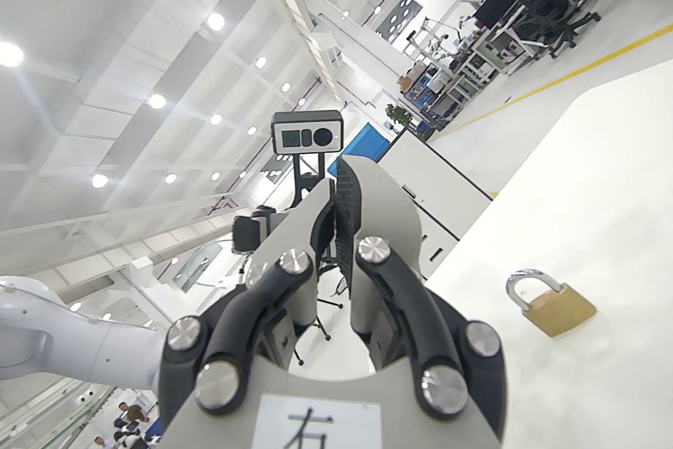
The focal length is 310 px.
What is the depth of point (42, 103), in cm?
263.9
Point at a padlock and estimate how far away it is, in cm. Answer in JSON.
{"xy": [552, 306], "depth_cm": 23.9}
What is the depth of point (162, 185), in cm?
486.0
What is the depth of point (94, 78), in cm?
277.4
